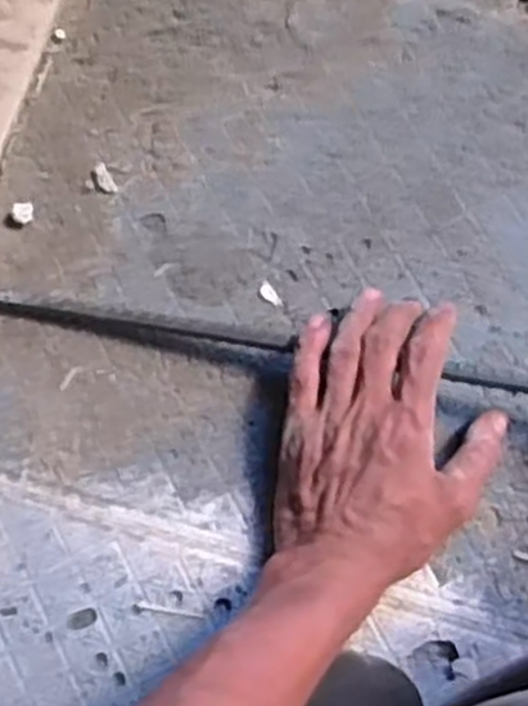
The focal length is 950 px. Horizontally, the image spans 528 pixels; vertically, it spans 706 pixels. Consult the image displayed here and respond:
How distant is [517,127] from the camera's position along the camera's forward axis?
23.43 inches

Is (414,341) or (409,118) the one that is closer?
(414,341)

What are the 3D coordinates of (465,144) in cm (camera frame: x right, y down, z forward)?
(12.7, -13.1, 59.5)

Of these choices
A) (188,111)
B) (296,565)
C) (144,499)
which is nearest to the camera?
(296,565)

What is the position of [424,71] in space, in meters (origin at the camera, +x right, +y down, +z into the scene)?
(0.103, -0.181, 0.610)

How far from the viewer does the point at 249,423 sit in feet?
1.835

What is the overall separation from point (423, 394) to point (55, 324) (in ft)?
0.742

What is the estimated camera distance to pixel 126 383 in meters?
0.570

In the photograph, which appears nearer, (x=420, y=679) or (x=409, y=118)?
(x=420, y=679)

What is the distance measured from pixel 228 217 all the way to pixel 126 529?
197mm

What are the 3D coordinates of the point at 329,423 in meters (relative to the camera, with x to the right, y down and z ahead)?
(0.035, 0.038, 0.514)

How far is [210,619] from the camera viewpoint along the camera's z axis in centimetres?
53.5

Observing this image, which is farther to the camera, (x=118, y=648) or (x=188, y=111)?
(x=188, y=111)

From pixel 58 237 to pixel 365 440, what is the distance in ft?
0.765

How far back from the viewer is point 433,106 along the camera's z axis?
603 millimetres

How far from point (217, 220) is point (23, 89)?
15.2cm

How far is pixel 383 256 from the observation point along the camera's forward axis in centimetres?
58.2

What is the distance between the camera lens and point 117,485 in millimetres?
554

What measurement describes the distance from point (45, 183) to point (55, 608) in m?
0.258

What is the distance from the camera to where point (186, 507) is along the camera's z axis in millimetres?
549

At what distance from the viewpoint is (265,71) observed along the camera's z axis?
0.615m

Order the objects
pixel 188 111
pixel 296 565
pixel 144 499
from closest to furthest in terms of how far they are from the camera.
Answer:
1. pixel 296 565
2. pixel 144 499
3. pixel 188 111

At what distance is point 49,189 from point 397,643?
0.343 metres
